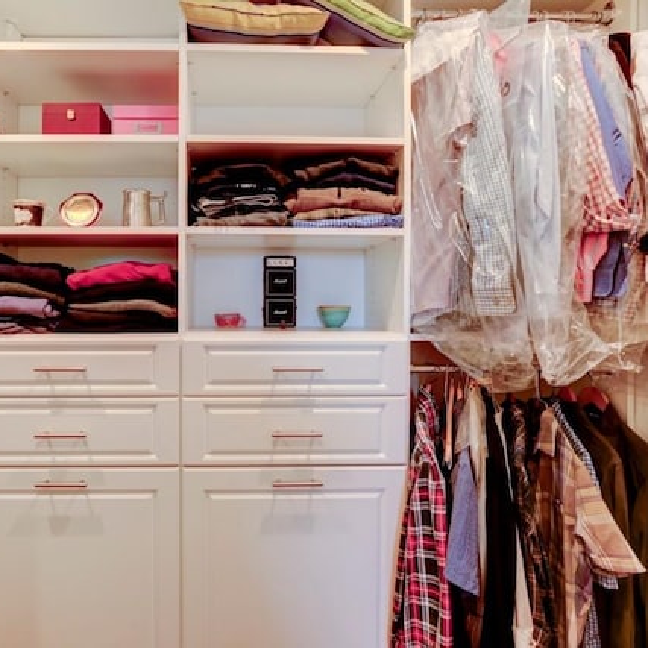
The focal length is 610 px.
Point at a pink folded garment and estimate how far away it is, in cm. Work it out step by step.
Location: (122, 273)
Opposite edges: (67, 278), (173, 270)
Size in the image = sqrt((173 - 67)^2 + (278 - 270)^2) = 106 px
Actual size ≈ 28.0 cm
Distance = focal length * actual size / size in the image = 610 * 28.0 / 106 = 161.1 cm
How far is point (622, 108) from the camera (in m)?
1.44
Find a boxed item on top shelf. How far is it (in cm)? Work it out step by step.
Location: (75, 119)
Opposite edges: (43, 117), (110, 120)
Size in the image = sqrt((110 - 43)^2 + (120 - 117)^2) = 67 px
Actual size ≈ 18.3 cm
Distance = focal length * actual size / size in the image = 610 * 18.3 / 67 = 166.6 cm
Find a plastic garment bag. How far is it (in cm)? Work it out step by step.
Location: (465, 208)
Opposite edges: (446, 23), (483, 384)
Size in the image = sqrt((483 - 446)^2 + (384 - 23)^2) = 363 px
Actual size ≈ 89.5 cm
Distance = focal length * actual size / size in the image = 610 * 89.5 / 363 = 150.4 cm
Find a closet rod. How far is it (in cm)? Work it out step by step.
Location: (531, 15)
Opposite edges: (412, 14), (615, 15)
Size in the image = sqrt((615 - 412)^2 + (15 - 14)^2) = 203 px
Actual size ≈ 54.8 cm
Distance = focal length * actual size / size in the image = 610 * 54.8 / 203 = 164.7 cm
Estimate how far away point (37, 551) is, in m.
1.56
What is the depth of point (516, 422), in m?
1.58
